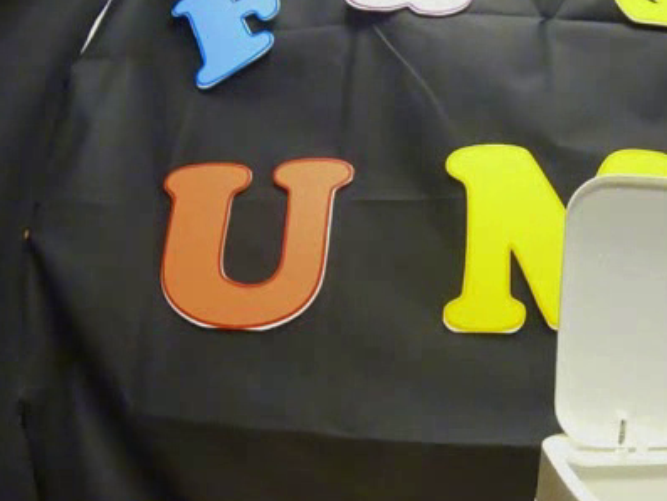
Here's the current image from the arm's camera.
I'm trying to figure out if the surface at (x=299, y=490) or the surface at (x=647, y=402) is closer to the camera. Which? The surface at (x=647, y=402), I think.
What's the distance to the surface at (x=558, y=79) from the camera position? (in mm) It's about 736 millimetres away.
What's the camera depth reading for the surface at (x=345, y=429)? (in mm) Its depth is about 661 millimetres.
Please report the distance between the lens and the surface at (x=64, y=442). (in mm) Somewhere near 738 millimetres.
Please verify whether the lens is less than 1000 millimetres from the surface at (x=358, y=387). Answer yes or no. Yes.
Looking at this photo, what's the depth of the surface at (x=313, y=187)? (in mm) Maybe 770 millimetres.
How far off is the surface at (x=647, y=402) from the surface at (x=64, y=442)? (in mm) Estimated: 819 millimetres.
